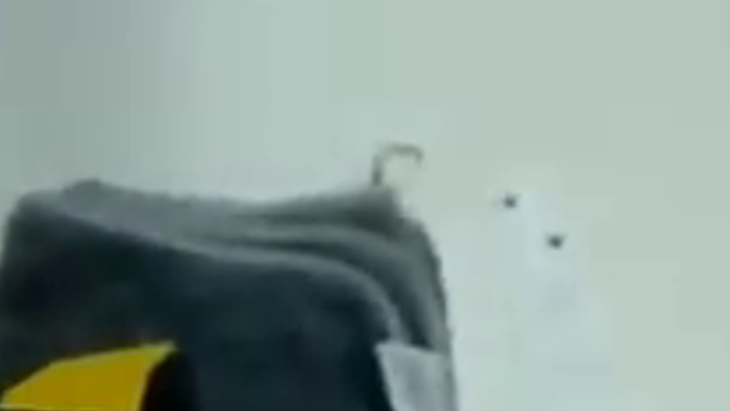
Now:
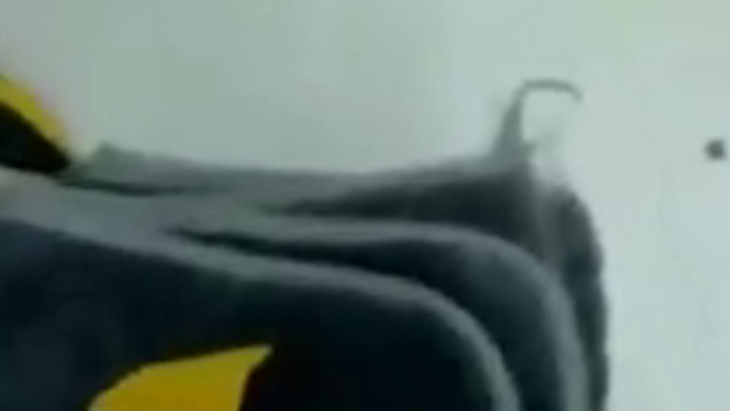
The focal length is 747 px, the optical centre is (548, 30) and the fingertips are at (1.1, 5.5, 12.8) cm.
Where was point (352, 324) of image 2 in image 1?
[297, 282]
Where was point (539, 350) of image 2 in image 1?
[421, 311]
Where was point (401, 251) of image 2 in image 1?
[320, 242]
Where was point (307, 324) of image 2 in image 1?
[268, 282]
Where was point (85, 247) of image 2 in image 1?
[110, 234]
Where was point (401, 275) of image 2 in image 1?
[326, 256]
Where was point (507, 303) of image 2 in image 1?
[400, 279]
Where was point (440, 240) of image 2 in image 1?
[344, 237]
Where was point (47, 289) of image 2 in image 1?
[83, 262]
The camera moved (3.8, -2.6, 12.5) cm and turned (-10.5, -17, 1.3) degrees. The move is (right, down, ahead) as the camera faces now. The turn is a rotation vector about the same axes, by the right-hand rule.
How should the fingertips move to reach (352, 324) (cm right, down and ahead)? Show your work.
In image 1: (297, 282)
Lens distortion: noticeable, but triangulation still works here
Corrected for the turn = (297, 282) rotated by (10.5, 17, -1.3) degrees = (537, 130)
Disparity in y = 130 - 324 = -194 px
Pixels from centre = 130 - 30 = 100 px
Depth = (focal length × move down - pixels from centre × move ahead) / disparity = (747 × (-2.6) - 100 × 12.5) / (-194) = (-1942.2 - 1250) / (-194) = -3192.2 / (-194) = 16.5 cm
Right of the camera ≈ -4.7 cm
Down from the camera ≈ 7.0 cm
Offset = (right, down, depth) - fingertips = (-4.7, 7.0, 16.5) - (1.1, 5.5, 12.8) = (-5.8, 1.5, 3.7) cm
Is that point where the fingertips would close? no
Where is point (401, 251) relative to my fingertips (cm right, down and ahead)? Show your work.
In image 1: (320, 242)
Lens distortion: too large to triangulate
Depth by eye ≈ 18.8 cm
Right of the camera ≈ -3.9 cm
Down from the camera ≈ 5.8 cm
Offset = (right, down, depth) - fingertips = (-3.9, 5.8, 18.8) - (1.1, 5.5, 12.8) = (-5.0, 0.3, 6.0) cm
Is that point where the fingertips would close? no
